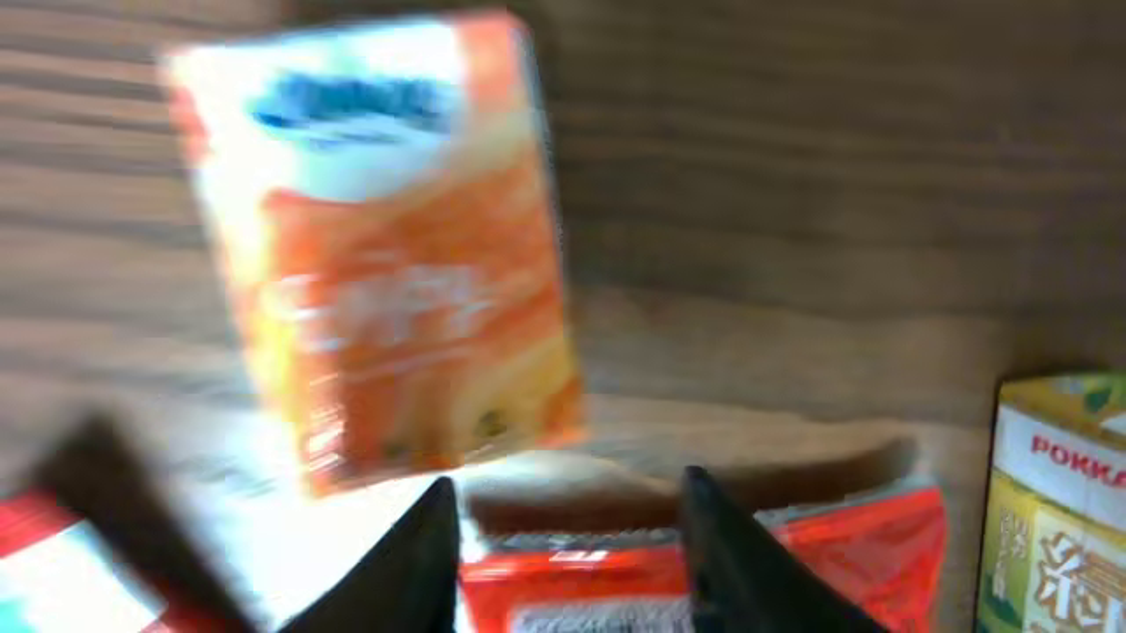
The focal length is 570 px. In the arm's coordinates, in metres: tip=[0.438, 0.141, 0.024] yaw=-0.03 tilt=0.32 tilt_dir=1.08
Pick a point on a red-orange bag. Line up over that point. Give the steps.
Red-orange bag: at (616, 577)
Going straight down, the gripper lands at: (535, 447)
Error right in the image ≈ 0.016 m
Error up in the image ≈ -0.023 m
Image right, in the arm's axes = (cos(yaw), sin(yaw)) = (cos(-0.03), sin(-0.03)) = (1.000, -0.030)
Image up, in the arm's axes = (-sin(yaw), cos(yaw)) = (0.030, 1.000)
Move = error right × image right + error up × image up = 0.016 × (1.000, -0.030) + (-0.023) × (0.030, 1.000) = (0.015, -0.023) m
Target = tip + move = (0.438, 0.141) + (0.015, -0.023) = (0.453, 0.118) m
Distance to move = √(0.015² + (-0.023)²) = 0.027 m
Already lined up (within 0.02 m)? 0.027 ≥ 0.02, so no
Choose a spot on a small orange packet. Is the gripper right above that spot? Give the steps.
Small orange packet: at (396, 248)
Going straight down, the gripper lands at: (535, 447)
Error right in the image ≈ -0.026 m
Error up in the image ≈ 0.045 m
Image right, in the arm's axes = (cos(yaw), sin(yaw)) = (cos(-0.03), sin(-0.03)) = (1.000, -0.030)
Image up, in the arm's axes = (-sin(yaw), cos(yaw)) = (0.030, 1.000)
Move = error right × image right + error up × image up = -0.026 × (1.000, -0.030) + 0.045 × (0.030, 1.000) = (-0.025, 0.046) m
Target = tip + move = (0.438, 0.141) + (-0.025, 0.046) = (0.413, 0.187) m
Distance to move = √((-0.025)² + 0.046²) = 0.052 m
Lined up (within 0.02 m)? 0.052 ≥ 0.02, so no
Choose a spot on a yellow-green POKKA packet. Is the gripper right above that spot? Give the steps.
Yellow-green POKKA packet: at (1065, 512)
Going straight down, the gripper lands at: (535, 447)
Error right in the image ≈ 0.115 m
Error up in the image ≈ -0.013 m
Image right, in the arm's axes = (cos(yaw), sin(yaw)) = (cos(-0.03), sin(-0.03)) = (1.000, -0.030)
Image up, in the arm's axes = (-sin(yaw), cos(yaw)) = (0.030, 1.000)
Move = error right × image right + error up × image up = 0.115 × (1.000, -0.030) + (-0.013) × (0.030, 1.000) = (0.115, -0.016) m
Target = tip + move = (0.438, 0.141) + (0.115, -0.016) = (0.553, 0.125) m
Distance to move = √(0.115² + (-0.016)²) = 0.116 m
Lined up (within 0.02 m)? 0.116 ≥ 0.02, so no
